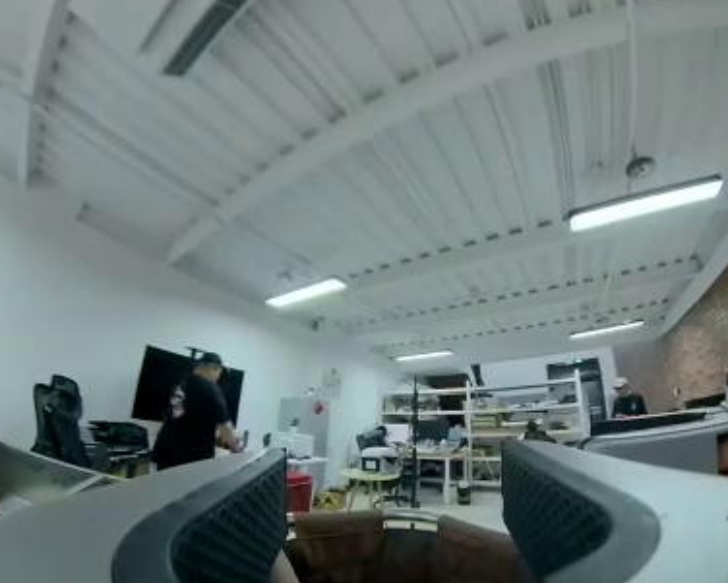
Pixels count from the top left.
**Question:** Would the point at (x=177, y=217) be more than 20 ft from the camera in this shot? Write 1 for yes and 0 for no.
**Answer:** 0

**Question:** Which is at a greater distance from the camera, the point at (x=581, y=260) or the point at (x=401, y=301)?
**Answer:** The point at (x=401, y=301)

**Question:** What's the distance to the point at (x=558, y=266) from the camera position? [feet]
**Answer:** 10.0 ft

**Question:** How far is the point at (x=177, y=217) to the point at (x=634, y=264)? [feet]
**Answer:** 17.3 ft

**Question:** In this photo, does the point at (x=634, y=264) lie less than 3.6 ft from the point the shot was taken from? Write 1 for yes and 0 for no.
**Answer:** 0

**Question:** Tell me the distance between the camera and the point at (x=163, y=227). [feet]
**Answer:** 9.5 ft

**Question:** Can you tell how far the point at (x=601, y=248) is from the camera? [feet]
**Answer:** 8.5 ft

